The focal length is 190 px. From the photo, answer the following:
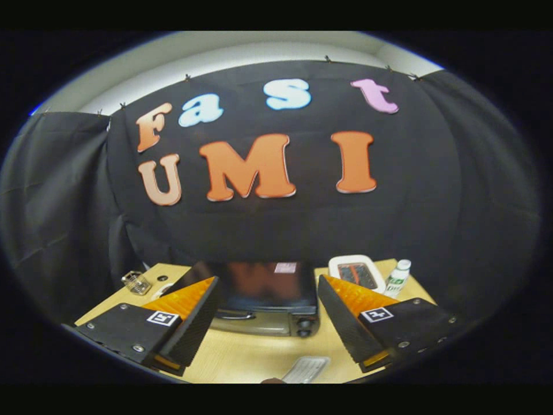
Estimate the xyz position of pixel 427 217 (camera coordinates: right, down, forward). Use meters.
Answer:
(0.701, 0.040, 0.668)

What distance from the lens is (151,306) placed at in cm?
7.9

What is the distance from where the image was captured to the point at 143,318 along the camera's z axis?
0.059 metres

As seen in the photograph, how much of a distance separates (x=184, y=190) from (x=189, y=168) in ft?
0.376

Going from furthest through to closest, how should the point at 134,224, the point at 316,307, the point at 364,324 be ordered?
1. the point at 134,224
2. the point at 316,307
3. the point at 364,324

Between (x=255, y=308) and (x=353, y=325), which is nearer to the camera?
(x=353, y=325)

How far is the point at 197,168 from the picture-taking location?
73.9 centimetres

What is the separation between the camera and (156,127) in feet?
2.374

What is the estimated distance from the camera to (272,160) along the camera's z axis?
693 mm

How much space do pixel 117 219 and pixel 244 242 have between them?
2.929 feet

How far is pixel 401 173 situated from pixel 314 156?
383 mm

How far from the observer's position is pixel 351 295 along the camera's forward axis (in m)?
0.102

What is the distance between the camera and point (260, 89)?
0.646m

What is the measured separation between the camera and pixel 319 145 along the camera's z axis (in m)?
0.667

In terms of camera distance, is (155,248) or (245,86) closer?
(245,86)

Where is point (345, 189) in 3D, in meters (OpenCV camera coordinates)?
(0.265, -0.081, 0.690)

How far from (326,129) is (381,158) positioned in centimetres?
25.3

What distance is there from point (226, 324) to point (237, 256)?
436 millimetres

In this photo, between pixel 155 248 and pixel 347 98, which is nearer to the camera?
pixel 347 98

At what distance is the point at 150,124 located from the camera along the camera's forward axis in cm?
72.3

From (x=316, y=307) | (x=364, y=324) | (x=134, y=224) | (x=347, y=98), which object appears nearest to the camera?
(x=364, y=324)

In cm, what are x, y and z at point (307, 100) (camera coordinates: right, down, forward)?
(13.1, -49.7, 63.7)

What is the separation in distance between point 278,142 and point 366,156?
1.144ft
